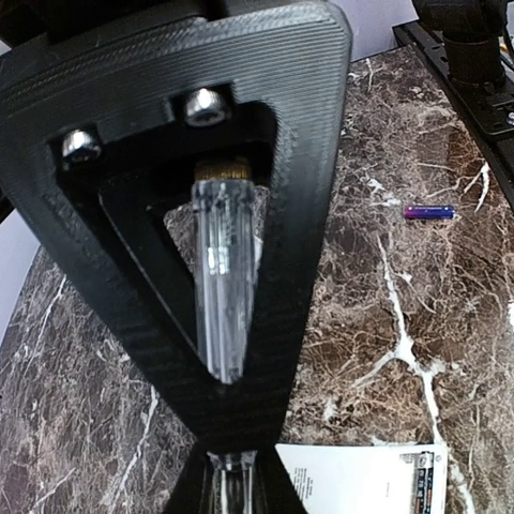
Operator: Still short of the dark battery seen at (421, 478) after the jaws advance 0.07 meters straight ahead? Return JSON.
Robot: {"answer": false}
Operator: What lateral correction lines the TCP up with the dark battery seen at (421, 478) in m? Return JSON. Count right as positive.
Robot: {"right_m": 0.110}
